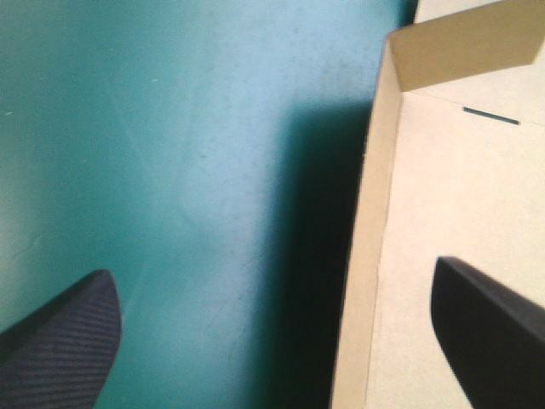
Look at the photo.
**Teleop check — nudging the hand 0.27 metres forward, would it still be short of the teal-green cover at column 170, row 171? True or false?**
false

**Lateral offset, tool tip to the teal-green cover at column 170, row 171 (meters)?**
Approximately 0.063 metres left.

